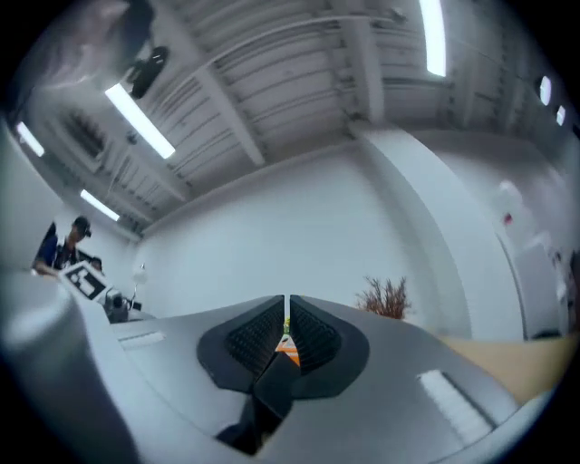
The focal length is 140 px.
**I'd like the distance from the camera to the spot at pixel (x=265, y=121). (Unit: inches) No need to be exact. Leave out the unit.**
60

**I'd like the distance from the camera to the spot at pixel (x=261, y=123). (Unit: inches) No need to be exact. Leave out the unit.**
60

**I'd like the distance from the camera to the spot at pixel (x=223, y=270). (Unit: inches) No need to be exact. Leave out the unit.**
51

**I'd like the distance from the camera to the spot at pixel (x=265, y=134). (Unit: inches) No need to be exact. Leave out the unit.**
66

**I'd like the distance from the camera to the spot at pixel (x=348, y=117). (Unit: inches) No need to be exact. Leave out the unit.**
57

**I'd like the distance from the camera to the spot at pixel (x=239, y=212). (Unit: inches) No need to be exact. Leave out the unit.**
63

